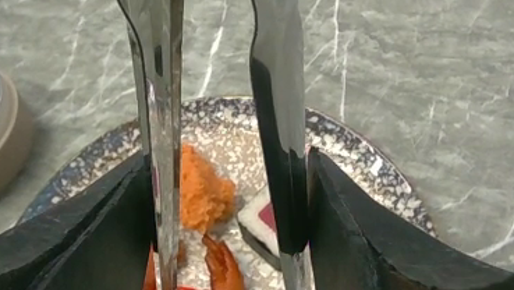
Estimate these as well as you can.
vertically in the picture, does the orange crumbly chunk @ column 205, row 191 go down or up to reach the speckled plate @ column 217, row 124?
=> up
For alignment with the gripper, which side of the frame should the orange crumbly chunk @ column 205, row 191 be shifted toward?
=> right
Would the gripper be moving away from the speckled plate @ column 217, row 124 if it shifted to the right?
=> yes
